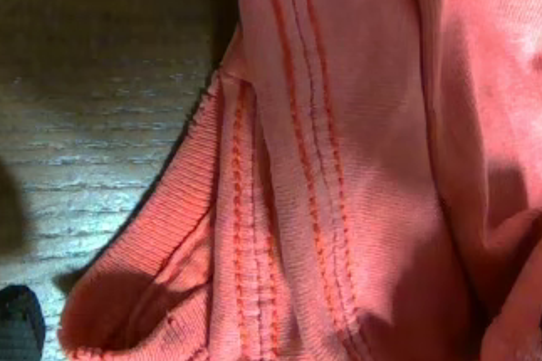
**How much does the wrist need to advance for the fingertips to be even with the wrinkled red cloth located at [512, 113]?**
37 mm.

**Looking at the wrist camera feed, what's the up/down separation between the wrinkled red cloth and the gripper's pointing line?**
Up 21 mm.

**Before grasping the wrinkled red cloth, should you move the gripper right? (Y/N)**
Y.

